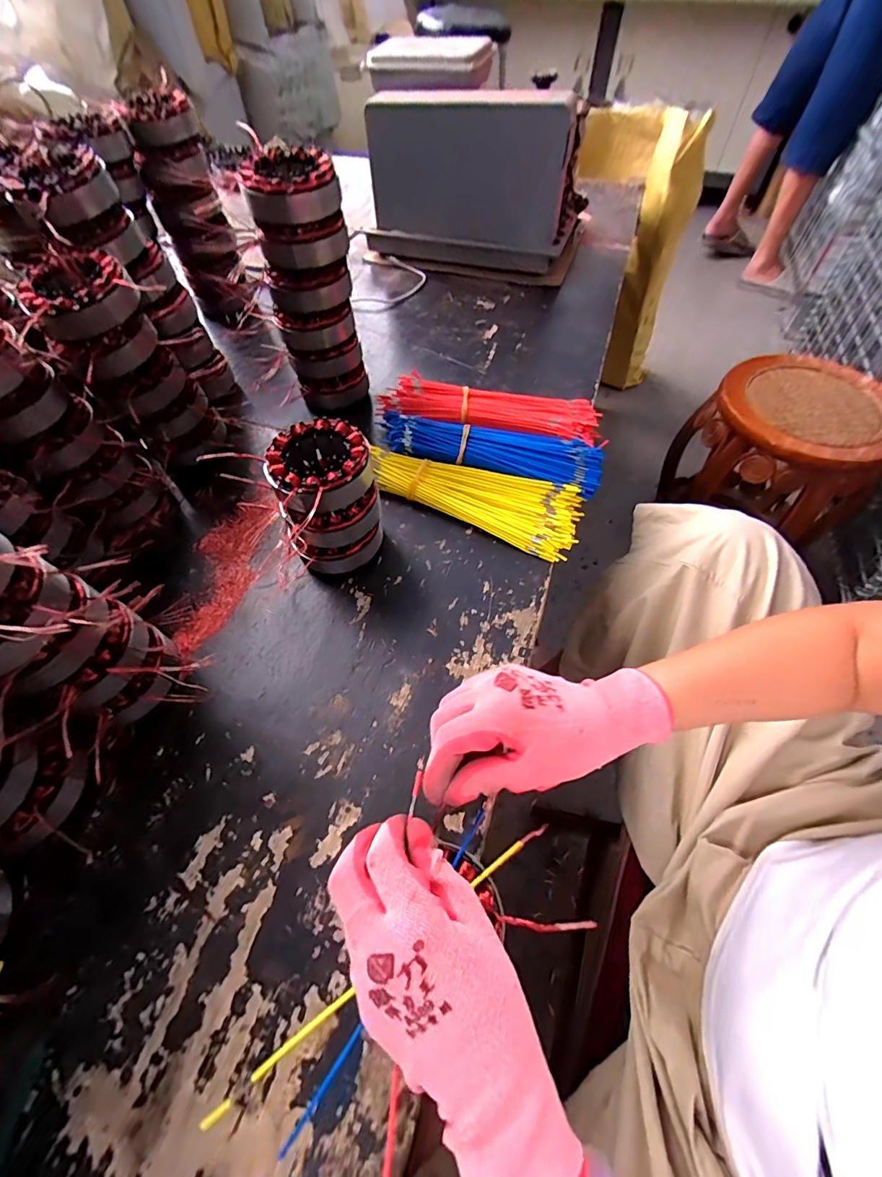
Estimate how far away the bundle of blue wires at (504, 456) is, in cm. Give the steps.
Edges: (381, 419), (602, 474)
True size ≈ 25.5 cm
Apparent size = √((602 − 381)² + (474 − 419)²) = 228 px
Focal length ≈ 450 px
Distance = focal length × true size ÷ apparent size = 450 × 25.5 ÷ 228 = 50.3 cm
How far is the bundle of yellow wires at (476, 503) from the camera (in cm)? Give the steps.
Edges: (375, 480), (579, 520)
True size ≈ 22.4 cm
Apparent size = √((579 − 375)² + (520 − 480)²) = 208 px
Distance = focal length × true size ÷ apparent size = 450 × 22.4 ÷ 208 = 48.5 cm
